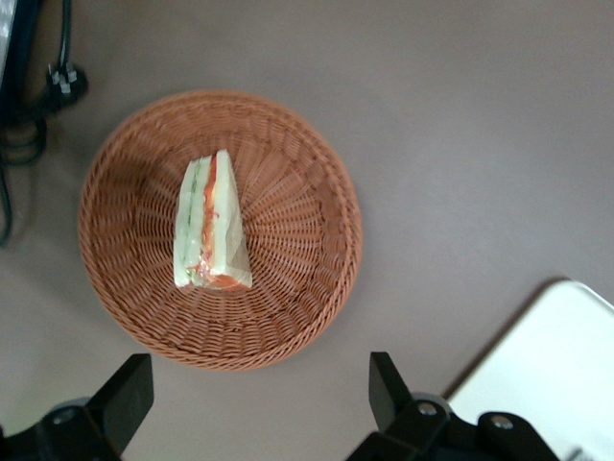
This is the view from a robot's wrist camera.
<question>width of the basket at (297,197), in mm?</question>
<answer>291 millimetres.</answer>
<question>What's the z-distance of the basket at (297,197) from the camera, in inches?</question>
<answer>16.5 inches.</answer>
